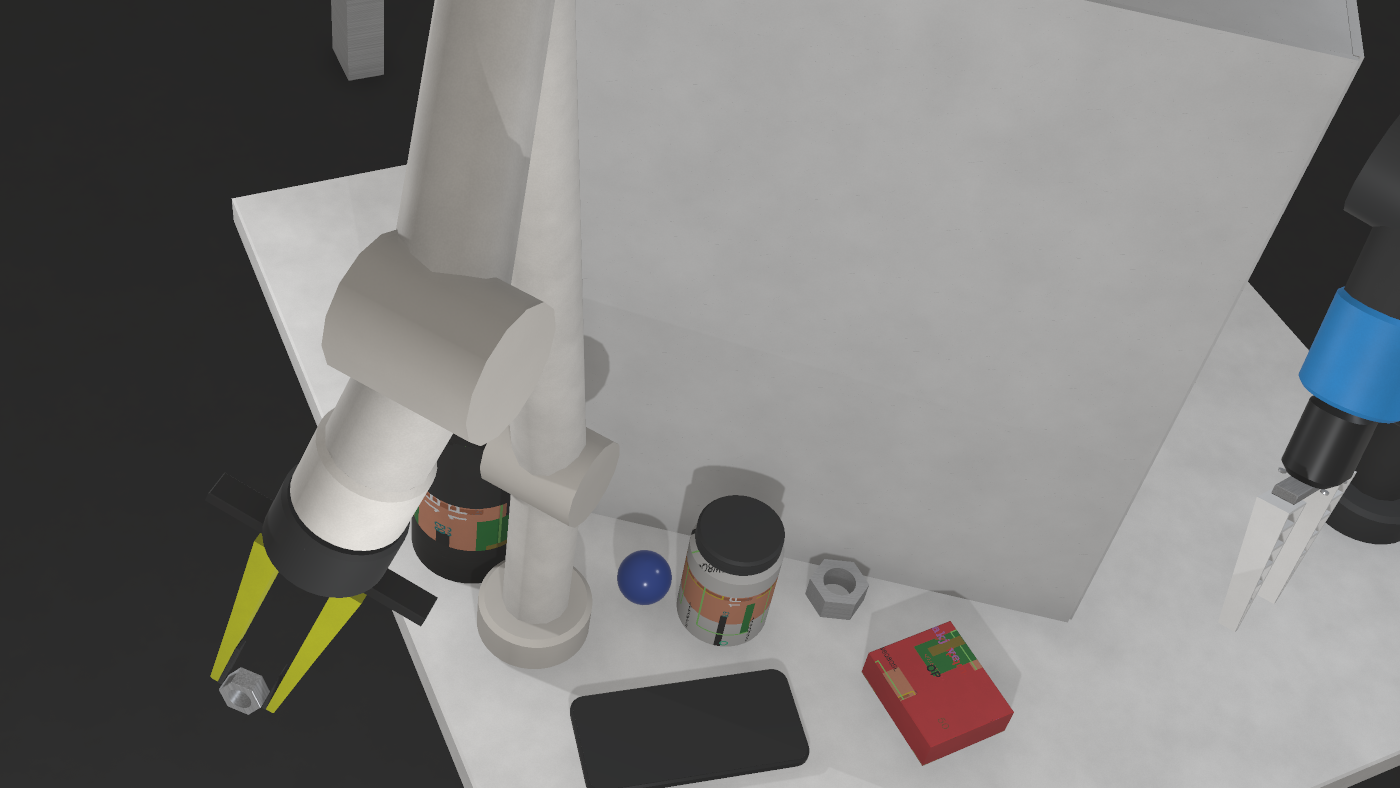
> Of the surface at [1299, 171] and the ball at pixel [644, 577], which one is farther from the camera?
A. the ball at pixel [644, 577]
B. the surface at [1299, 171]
A
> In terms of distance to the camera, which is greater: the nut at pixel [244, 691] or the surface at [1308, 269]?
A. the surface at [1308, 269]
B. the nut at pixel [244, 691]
A
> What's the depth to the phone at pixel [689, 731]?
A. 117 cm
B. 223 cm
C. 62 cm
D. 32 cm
A
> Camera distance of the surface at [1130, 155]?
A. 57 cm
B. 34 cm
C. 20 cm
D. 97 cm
D
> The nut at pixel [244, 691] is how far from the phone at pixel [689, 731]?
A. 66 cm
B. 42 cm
B
